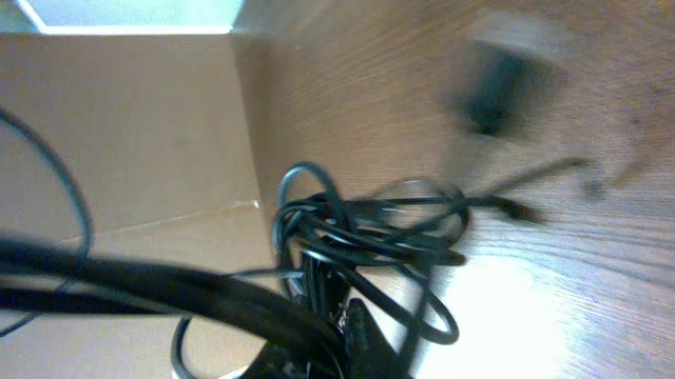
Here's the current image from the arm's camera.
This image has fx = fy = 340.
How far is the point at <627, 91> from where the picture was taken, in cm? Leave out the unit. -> 16.9
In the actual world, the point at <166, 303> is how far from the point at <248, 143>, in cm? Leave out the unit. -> 80.5
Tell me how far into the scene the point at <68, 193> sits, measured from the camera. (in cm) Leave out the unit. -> 69.1
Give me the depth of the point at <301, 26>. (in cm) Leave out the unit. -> 47.3
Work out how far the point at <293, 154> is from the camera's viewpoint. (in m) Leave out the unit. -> 0.591
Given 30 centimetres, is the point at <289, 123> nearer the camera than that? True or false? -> false
